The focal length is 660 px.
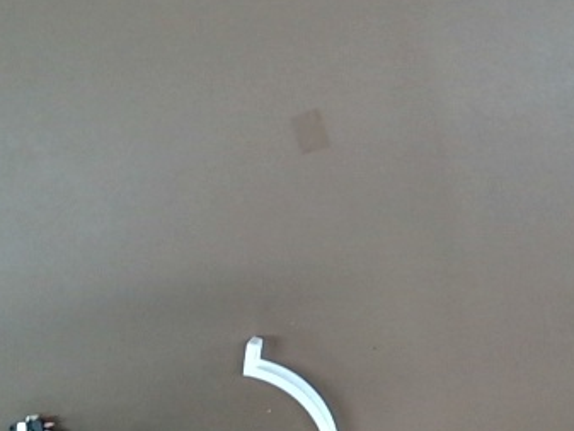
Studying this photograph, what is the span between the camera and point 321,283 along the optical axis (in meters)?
0.52

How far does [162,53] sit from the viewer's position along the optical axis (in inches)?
20.71

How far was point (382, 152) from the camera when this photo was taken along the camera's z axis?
0.50 meters

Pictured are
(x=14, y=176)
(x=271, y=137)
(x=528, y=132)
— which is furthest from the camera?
(x=14, y=176)

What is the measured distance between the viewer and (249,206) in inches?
20.61

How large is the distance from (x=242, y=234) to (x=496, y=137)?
209 millimetres

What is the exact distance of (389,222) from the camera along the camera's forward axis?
1.658ft

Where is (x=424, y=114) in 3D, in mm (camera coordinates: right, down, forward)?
(104, -75, 495)

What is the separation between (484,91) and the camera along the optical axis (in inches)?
19.13

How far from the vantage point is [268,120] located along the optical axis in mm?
516

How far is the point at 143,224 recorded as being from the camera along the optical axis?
53.9cm

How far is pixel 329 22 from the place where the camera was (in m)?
0.50

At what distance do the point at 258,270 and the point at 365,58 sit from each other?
0.593 feet

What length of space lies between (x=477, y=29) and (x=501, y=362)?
25.4 centimetres

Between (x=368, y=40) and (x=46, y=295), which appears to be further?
(x=46, y=295)

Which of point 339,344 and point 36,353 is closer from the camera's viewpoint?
point 339,344

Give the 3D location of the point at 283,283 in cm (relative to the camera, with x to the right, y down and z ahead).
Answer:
(-0.2, 5.4, 52.3)

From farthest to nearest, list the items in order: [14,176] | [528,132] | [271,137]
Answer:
1. [14,176]
2. [271,137]
3. [528,132]

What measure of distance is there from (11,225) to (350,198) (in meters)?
0.27

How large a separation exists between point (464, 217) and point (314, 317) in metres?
0.14

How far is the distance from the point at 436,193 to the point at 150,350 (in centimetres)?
26.1

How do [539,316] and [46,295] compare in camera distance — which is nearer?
[539,316]

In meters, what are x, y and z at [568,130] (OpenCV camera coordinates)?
(0.210, -0.065, 0.477)
